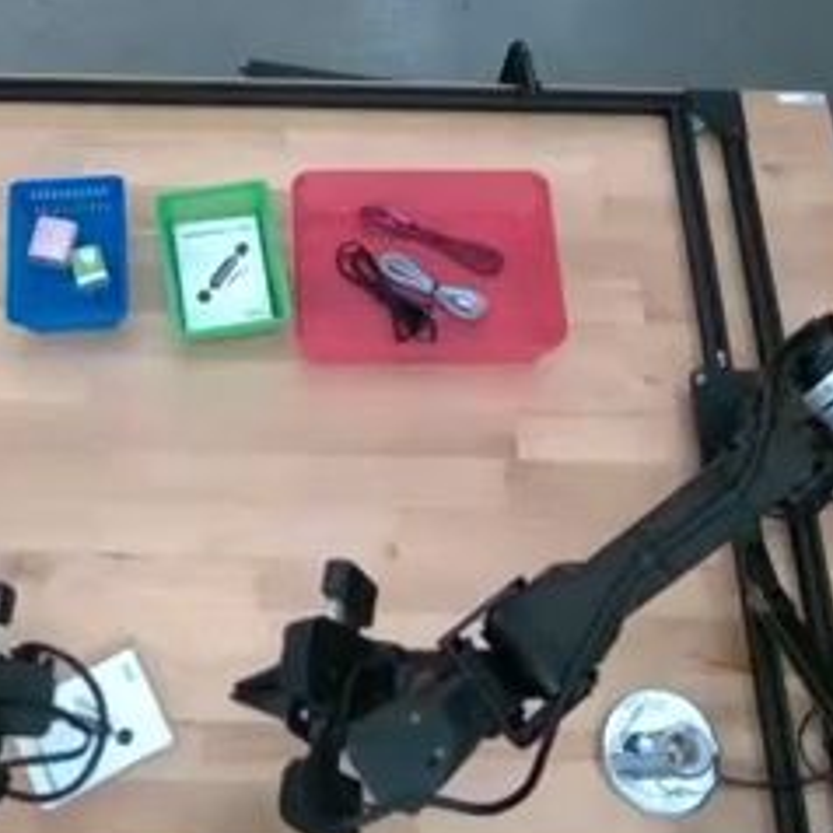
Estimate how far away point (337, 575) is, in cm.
81.4
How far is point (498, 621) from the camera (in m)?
0.703
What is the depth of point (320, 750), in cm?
75.8
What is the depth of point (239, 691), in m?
0.829
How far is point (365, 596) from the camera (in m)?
0.822
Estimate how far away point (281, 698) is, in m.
0.797
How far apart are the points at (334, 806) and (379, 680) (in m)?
0.086
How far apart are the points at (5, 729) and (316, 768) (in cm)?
22.6
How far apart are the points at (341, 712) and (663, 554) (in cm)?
22.4
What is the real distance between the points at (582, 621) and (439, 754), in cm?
12.1
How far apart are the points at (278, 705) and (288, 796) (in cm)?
7.4
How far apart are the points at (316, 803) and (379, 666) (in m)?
0.095
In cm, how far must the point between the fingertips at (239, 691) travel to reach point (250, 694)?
2.0
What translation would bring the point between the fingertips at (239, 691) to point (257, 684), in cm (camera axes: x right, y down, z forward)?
1.3, -1.1, -1.6
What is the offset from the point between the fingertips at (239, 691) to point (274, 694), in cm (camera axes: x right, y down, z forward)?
2.6, -1.0, -3.4
